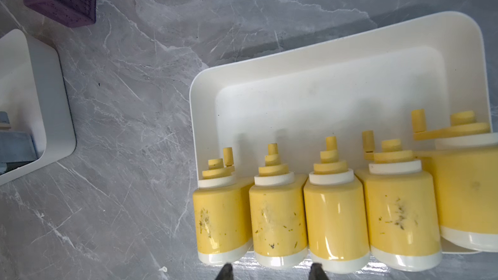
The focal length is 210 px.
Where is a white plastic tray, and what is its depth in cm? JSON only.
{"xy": [343, 87], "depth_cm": 23.4}
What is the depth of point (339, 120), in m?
0.23
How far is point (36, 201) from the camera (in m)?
0.37
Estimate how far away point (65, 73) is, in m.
0.35
